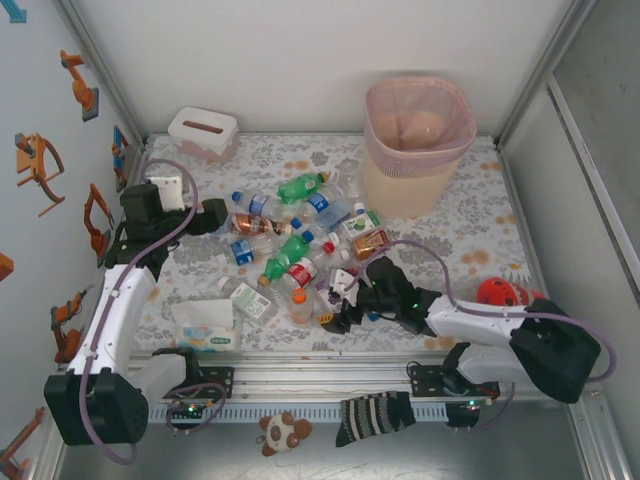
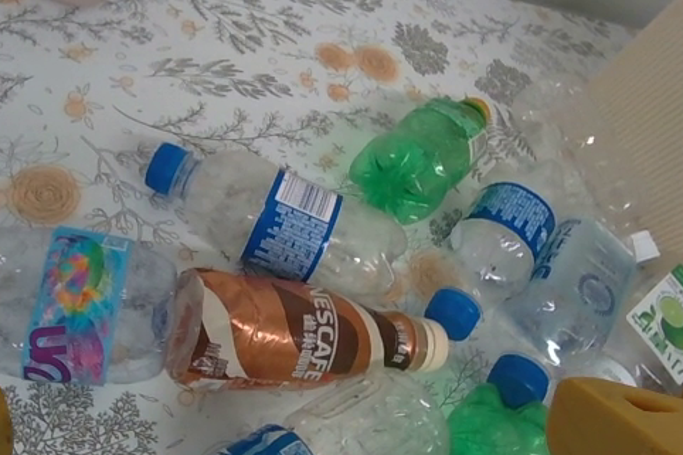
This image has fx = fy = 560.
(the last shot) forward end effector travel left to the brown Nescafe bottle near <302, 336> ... 15 centimeters
